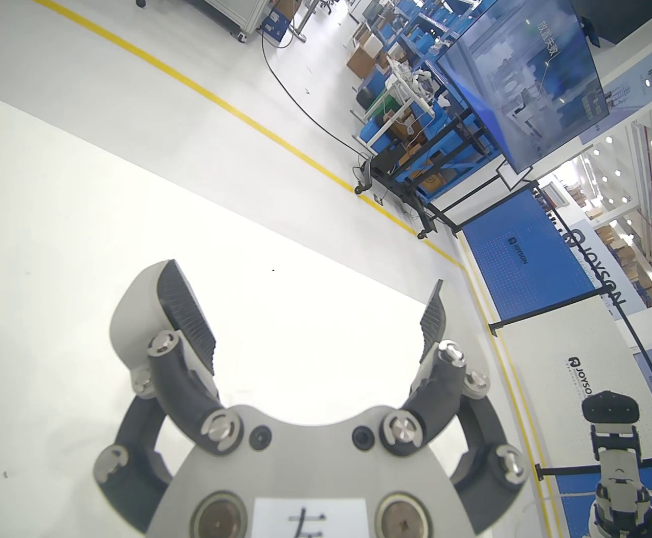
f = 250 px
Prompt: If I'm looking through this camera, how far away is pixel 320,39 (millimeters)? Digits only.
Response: 4144

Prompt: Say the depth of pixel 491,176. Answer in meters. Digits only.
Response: 2.879

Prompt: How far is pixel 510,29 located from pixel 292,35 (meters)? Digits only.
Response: 3.128

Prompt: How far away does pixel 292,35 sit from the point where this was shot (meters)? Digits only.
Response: 3.355

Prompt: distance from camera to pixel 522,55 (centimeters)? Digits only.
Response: 157.6

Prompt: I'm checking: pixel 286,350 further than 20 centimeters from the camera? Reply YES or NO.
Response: YES.

